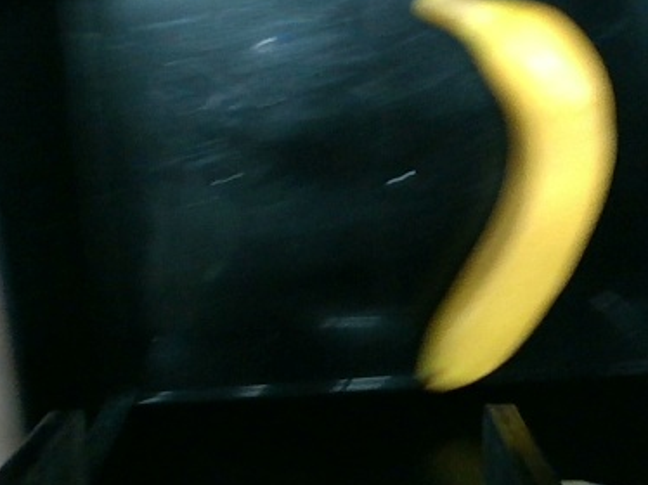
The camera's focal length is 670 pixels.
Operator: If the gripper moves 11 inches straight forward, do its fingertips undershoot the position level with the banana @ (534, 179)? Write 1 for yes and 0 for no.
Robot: 0
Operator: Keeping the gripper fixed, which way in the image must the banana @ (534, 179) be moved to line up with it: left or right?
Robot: left
